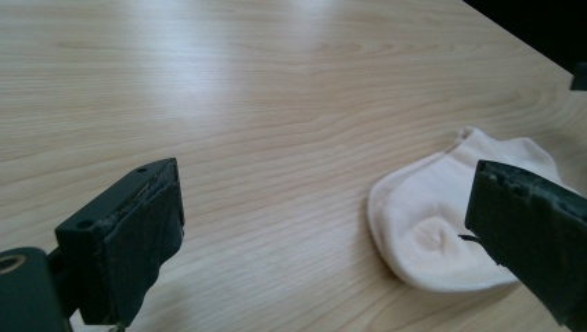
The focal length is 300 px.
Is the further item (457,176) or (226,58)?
(226,58)

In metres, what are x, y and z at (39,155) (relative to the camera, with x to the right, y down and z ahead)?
(-0.115, -0.004, 0.135)

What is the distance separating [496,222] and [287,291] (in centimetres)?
8.4

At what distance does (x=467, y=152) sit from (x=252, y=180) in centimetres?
16.7

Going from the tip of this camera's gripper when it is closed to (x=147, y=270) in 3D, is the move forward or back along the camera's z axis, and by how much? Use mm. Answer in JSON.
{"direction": "back", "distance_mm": 40}

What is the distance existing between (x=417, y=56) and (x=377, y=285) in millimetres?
296

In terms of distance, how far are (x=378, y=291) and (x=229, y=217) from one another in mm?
78

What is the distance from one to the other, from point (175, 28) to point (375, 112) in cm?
17.4

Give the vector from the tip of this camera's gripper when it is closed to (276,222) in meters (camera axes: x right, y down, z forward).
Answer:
(-0.019, 0.021, 0.036)

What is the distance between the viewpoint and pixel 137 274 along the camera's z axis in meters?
0.069

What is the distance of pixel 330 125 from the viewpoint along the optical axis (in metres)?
0.212

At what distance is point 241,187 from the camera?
0.512ft

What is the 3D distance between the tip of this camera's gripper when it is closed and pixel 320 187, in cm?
6.0

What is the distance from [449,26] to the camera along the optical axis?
18.35 inches

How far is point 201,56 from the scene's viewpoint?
0.222 meters

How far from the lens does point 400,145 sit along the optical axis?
0.724 feet

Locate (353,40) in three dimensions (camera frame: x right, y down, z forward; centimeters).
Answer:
(6.7, -13.5, 32.2)

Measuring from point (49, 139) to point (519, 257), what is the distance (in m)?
0.189

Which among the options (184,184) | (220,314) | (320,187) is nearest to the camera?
(220,314)

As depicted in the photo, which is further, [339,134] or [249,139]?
[339,134]

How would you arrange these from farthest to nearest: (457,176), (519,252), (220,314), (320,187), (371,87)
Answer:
(371,87), (457,176), (320,187), (220,314), (519,252)

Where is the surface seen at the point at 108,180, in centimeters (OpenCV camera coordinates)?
(-8.4, 0.7, 13.7)

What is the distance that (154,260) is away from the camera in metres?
0.076

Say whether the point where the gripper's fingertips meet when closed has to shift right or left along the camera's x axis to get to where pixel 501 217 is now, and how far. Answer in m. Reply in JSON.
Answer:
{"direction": "right", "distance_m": 0.045}

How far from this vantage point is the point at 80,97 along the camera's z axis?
0.537 ft

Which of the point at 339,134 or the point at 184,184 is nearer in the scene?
the point at 184,184

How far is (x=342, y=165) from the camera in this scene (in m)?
0.189
